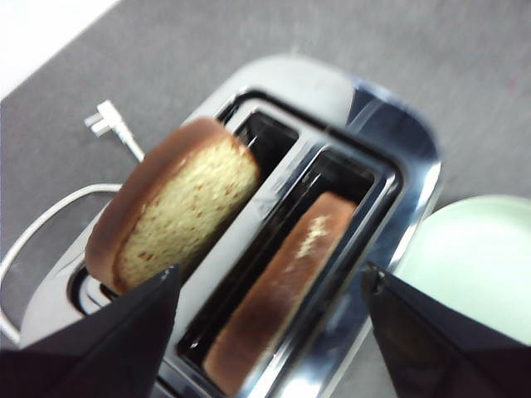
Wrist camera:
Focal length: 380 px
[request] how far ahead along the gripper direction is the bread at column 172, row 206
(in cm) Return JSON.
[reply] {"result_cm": 6.9}
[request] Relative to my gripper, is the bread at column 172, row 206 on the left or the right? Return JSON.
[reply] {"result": "left"}
